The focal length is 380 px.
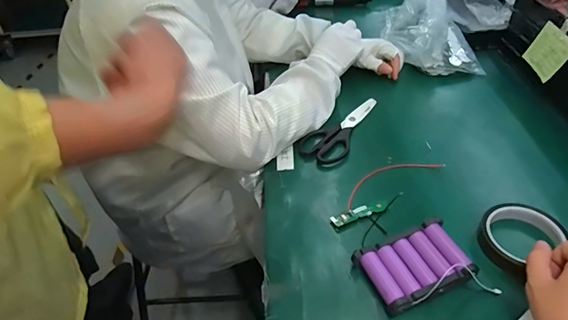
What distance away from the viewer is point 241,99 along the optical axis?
1.827 feet

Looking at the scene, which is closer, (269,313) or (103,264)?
(269,313)

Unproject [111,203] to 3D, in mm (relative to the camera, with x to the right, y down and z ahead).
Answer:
(-346, 87, 769)

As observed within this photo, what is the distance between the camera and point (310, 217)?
0.52 m

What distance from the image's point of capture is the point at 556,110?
667 millimetres

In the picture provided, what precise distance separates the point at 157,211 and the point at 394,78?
549mm

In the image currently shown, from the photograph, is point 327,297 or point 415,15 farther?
point 415,15

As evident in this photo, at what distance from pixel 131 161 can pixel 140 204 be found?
0.10 meters

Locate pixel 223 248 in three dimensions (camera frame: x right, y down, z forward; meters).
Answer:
(-0.139, 0.203, 0.890)

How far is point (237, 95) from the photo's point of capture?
550mm

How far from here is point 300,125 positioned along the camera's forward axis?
60.8 cm

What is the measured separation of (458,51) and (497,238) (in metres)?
0.44

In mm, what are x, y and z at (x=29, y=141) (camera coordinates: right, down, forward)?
(-152, -11, 228)

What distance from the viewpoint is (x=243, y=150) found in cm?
55.6

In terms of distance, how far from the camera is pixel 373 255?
443 mm

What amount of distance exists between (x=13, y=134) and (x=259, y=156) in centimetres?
37.4

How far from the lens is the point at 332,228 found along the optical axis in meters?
0.50

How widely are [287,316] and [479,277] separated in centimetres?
21.9

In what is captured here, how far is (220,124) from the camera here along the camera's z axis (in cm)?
53.6

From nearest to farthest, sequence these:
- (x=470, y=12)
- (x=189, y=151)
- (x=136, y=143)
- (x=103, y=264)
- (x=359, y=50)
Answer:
(x=136, y=143) < (x=189, y=151) < (x=359, y=50) < (x=470, y=12) < (x=103, y=264)

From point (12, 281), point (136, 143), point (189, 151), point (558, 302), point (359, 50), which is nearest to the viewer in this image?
point (136, 143)

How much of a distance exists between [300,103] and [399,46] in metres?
0.28

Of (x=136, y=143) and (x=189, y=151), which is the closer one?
(x=136, y=143)
